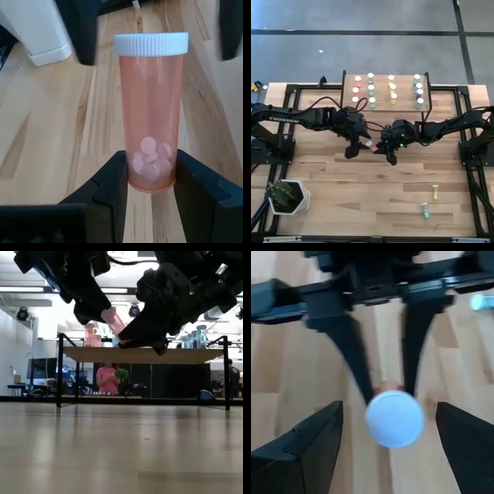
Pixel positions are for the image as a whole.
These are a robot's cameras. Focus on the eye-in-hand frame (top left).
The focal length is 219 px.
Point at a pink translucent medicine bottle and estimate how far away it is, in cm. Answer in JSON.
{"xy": [150, 110], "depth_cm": 8.2}
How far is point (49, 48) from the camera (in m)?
0.39
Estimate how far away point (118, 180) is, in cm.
7.2
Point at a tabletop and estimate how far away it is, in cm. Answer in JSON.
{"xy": [31, 135], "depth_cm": 32.0}
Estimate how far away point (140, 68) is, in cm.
7.6
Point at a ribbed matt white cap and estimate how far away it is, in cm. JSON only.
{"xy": [150, 44], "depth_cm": 7.2}
